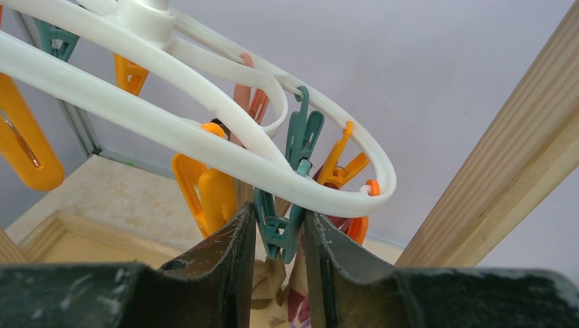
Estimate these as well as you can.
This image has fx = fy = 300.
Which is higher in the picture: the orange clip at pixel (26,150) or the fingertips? the orange clip at pixel (26,150)
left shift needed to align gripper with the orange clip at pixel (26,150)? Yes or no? yes
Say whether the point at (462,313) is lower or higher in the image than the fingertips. lower
